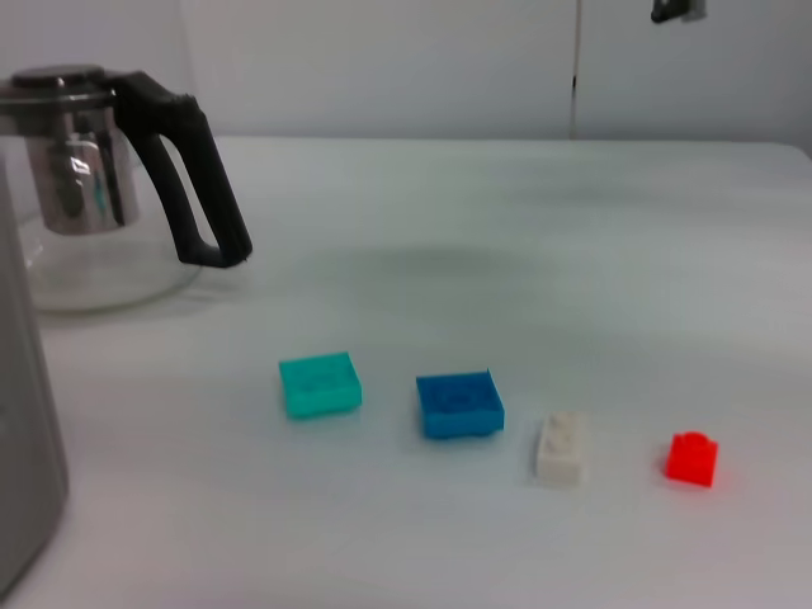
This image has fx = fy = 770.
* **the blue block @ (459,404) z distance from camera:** 12.2 inches
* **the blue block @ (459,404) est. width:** 1.3 inches
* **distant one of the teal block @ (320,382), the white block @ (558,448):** The teal block
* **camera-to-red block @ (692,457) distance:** 10.9 inches
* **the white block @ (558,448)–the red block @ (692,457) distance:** 1.8 inches
